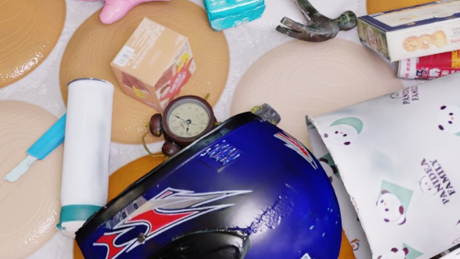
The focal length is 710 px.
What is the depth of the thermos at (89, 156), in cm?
100.3
